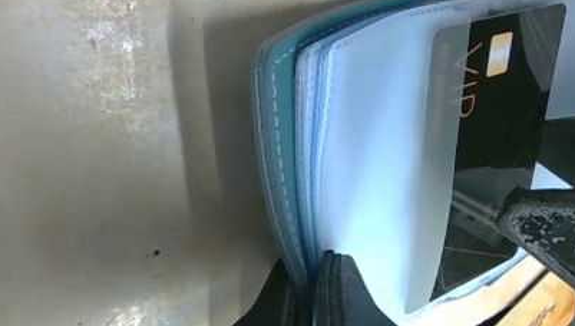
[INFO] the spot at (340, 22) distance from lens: 13 cm.
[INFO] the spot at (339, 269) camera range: 13 cm.
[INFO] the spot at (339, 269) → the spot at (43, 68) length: 7 cm.
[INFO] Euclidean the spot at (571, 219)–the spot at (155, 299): 10 cm.
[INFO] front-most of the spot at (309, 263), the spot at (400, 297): The spot at (309, 263).
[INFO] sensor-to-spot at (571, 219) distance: 15 cm.
